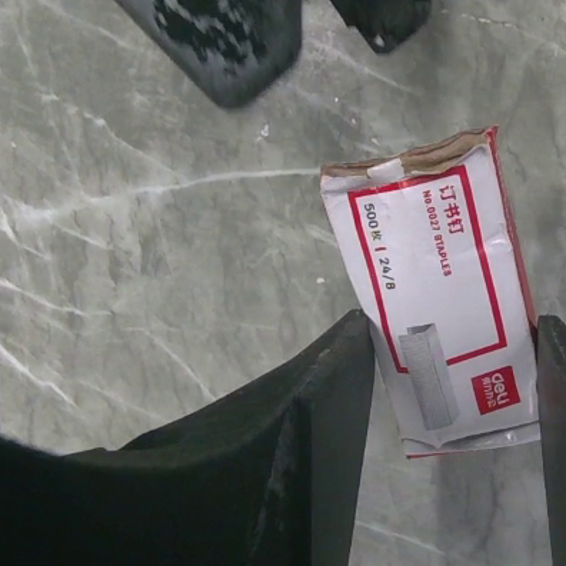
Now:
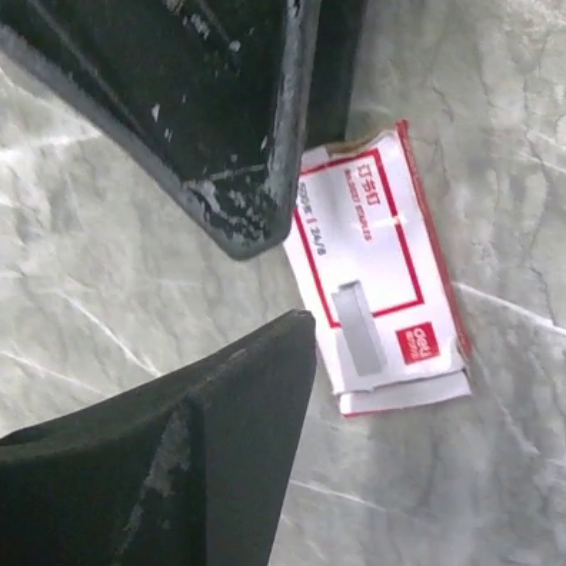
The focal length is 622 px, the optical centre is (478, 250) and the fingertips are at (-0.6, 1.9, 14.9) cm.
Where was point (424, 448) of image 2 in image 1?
[484, 495]
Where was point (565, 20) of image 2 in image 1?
out of view
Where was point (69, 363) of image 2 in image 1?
[149, 398]
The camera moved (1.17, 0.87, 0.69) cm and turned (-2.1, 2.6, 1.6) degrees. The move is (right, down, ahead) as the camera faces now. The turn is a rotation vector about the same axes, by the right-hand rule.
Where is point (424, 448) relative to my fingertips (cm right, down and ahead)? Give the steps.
Match in image 1: (484, 495)
Lens distortion: small
Corrected for the turn = (484, 495) rotated by (2.1, -2.6, -1.6) degrees = (462, 469)
Parallax in x = 462 - 424 = 38 px
Pixels from centre = 462 - 478 = -16 px
Depth = (focal length · move right - pixels from centre · move ahead) / parallax = (622 · 1.17 - (-16) · 0.69) / 38 = (727.74 - (-11.04)) / 38 = 738.78 / 38 = 19.4 cm
Right of the camera = (x - centre x) · depth / focal length = (424 - 478) · 19.4 / 622 = -1.7 cm
Down from the camera = (y - centre y) · depth / focal length = (448 - 250) · 19.4 / 622 = 6.2 cm
Offset = (right, down, depth) - fingertips = (-1.7, 6.2, 19.4) - (-0.6, 1.9, 14.9) = (-1.1, 4.3, 4.5) cm
Is that point where the fingertips would close? no
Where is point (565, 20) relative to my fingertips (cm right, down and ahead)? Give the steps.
Match in image 1: out of view, so can't triangulate
Depth by eye ≈ 16.3 cm
Right of the camera = (x - centre x) · depth / focal length = (565 - 478) · 16.3 / 622 = 2.3 cm
Down from the camera = (y - centre y) · depth / focal length = (20 - 250) · 16.3 / 622 = -6.0 cm
Offset = (right, down, depth) - fingertips = (2.3, -6.0, 16.3) - (-0.6, 1.9, 14.9) = (2.9, -7.9, 1.4) cm
Is that point where the fingertips would close? no
